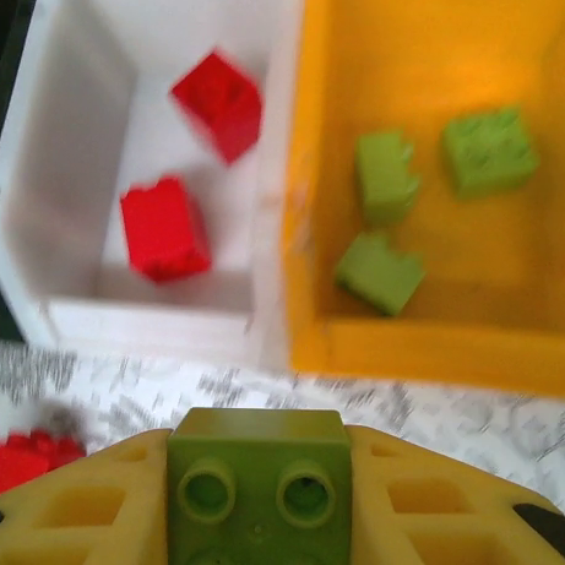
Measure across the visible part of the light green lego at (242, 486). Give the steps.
Actual span ≈ 2.8 cm
Edges: (168, 486), (352, 486)
Apparent span = 352 - 168 = 184 px
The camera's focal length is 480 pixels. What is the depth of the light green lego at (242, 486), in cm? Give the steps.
Depth = focal length * actual span / apparent span = 480 * 2.8 / 184 = 7.3 cm
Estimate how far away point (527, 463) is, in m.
0.195
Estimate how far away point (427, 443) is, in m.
0.205
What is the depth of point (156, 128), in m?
0.273
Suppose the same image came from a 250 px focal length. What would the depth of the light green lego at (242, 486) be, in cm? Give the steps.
Depth = focal length * actual span / apparent span = 250 * 2.8 / 184 = 3.8 cm
